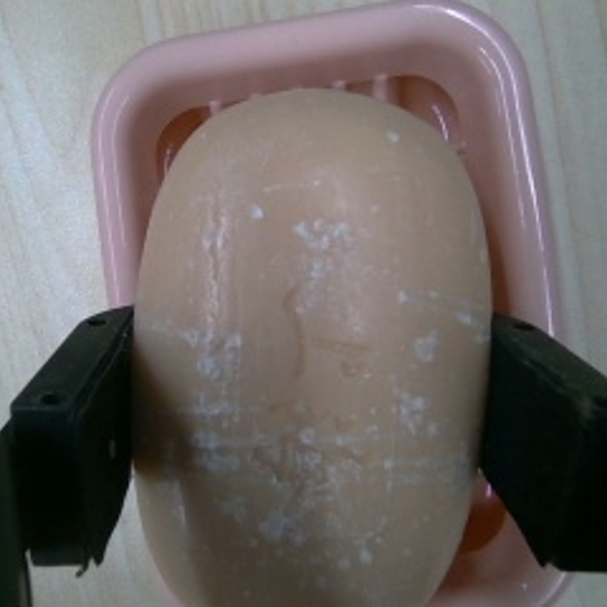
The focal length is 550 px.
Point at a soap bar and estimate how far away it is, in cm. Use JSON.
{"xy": [312, 352], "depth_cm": 6.8}
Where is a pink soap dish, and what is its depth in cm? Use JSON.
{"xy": [421, 54], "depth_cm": 10.3}
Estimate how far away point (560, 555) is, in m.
0.07
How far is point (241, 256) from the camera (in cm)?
6.9
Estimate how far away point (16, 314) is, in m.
0.14
